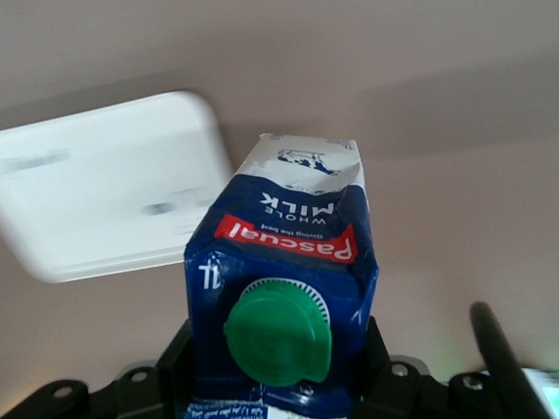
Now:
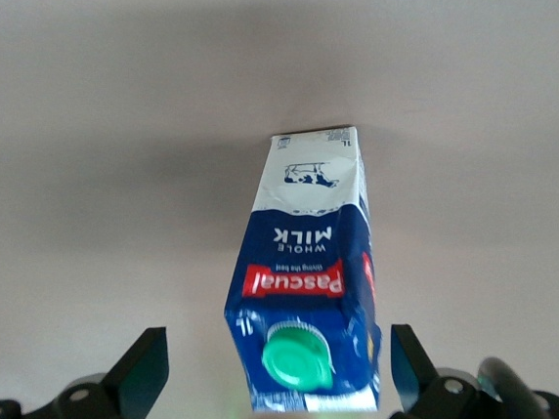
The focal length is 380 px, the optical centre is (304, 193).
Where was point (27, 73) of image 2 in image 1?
[348, 57]
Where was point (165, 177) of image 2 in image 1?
[449, 128]
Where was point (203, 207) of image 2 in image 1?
[478, 150]
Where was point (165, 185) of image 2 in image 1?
[448, 136]
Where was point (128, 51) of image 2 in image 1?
[438, 21]
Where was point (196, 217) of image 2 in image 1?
[470, 161]
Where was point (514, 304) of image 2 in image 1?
out of view
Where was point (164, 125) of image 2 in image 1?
[457, 81]
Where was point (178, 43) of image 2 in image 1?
[482, 7]
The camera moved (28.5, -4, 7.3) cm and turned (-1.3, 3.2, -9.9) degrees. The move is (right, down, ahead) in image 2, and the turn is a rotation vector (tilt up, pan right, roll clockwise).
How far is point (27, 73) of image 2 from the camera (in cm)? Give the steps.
In image 1: (348, 57)
Lens distortion: small
With the camera's turn undone = (348, 57) rotated by (1.3, -3.2, 9.9) degrees = (350, 56)
Parallax in x = 350 - 27 = 323 px
Pixels from centre = 350 - 304 = 46 px
Depth = (focal length * move right - pixels from centre * move ahead) / parallax = (380 * 28.5 - 46 * 7.3) / 323 = (10830 - 335.8) / 323 = 10494.2 / 323 = 32.5 cm
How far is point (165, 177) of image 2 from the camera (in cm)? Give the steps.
In image 1: (449, 128)
Lens distortion: small
With the camera's turn undone = (449, 128) rotated by (1.3, -3.2, 9.9) degrees = (435, 144)
Parallax in x = 435 - 165 = 270 px
Pixels from centre = 435 - 304 = 131 px
Depth = (focal length * move right - pixels from centre * move ahead) / parallax = (380 * 28.5 - 131 * 7.3) / 270 = (10830 - 956.3) / 270 = 9873.7 / 270 = 36.6 cm
